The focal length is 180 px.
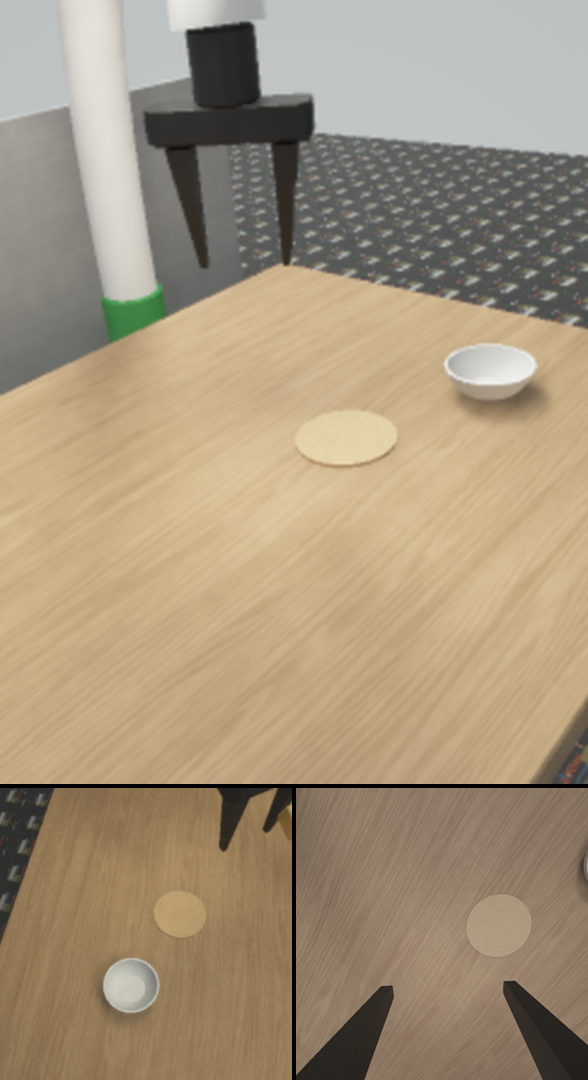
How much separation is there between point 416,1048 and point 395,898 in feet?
0.97

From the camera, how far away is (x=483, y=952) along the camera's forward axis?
0.30m

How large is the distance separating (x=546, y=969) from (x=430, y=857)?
26.3 cm

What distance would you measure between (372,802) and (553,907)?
0.995 ft

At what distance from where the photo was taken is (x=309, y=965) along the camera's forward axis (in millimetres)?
323

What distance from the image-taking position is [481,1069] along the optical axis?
37.9cm

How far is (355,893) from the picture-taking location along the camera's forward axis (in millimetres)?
286

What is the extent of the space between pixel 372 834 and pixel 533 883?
0.805 feet

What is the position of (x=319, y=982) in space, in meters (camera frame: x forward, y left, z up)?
(0.332, 0.217, -0.086)

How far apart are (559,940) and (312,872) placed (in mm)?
400

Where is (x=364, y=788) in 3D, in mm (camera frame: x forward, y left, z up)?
(247, 102, 194)

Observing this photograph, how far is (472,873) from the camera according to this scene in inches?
10.76

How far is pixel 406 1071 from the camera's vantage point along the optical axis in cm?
38.6

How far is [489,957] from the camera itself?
0.31 metres

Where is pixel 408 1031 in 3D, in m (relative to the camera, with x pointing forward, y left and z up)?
(0.357, 0.064, -0.188)

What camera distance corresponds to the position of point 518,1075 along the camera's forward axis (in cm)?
38.2

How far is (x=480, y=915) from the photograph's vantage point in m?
0.29
